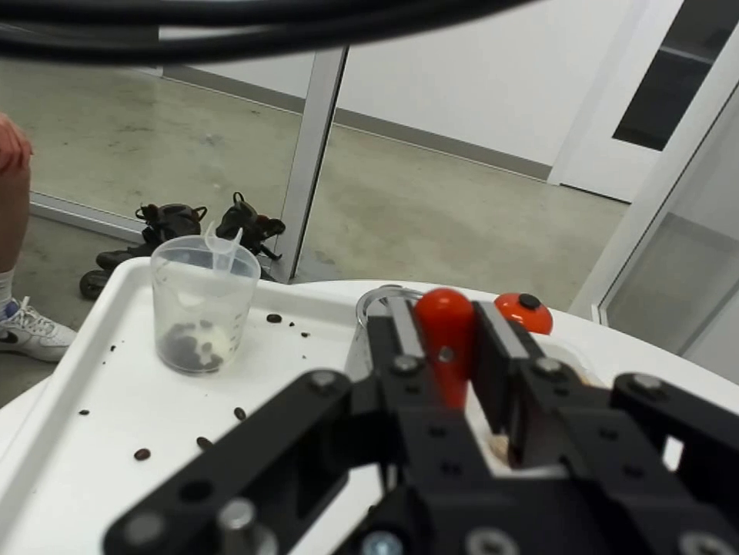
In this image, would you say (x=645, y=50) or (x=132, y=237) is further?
(x=645, y=50)

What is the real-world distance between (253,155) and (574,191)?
6.331ft

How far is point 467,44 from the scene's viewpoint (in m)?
3.009

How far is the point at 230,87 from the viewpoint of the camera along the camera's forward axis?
121.93 inches

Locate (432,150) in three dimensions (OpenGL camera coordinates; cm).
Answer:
(36.3, 74.2, -333.7)

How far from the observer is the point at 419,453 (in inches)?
3.71

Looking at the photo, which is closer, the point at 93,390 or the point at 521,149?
the point at 93,390

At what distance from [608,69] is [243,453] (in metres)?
3.437

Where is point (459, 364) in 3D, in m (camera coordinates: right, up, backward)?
(0.025, -0.025, -0.163)

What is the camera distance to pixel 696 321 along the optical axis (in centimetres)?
105.9

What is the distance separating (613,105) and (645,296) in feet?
7.075

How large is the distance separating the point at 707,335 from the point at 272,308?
80.5cm

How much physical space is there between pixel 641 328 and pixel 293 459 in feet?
4.650

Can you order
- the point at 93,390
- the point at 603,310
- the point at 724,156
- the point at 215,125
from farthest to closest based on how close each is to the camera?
1. the point at 215,125
2. the point at 603,310
3. the point at 724,156
4. the point at 93,390

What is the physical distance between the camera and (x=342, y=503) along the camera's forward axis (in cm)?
37.4

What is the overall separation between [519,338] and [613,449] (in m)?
0.051

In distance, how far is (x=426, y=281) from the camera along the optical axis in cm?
213.3

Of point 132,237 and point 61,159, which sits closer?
point 132,237

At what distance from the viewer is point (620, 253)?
63.91 inches

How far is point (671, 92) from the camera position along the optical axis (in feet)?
10.386

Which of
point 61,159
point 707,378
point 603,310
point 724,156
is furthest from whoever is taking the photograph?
point 61,159

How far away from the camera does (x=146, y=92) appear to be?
2.849 metres

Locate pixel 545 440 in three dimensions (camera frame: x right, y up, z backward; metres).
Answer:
(0.034, -0.032, -0.113)
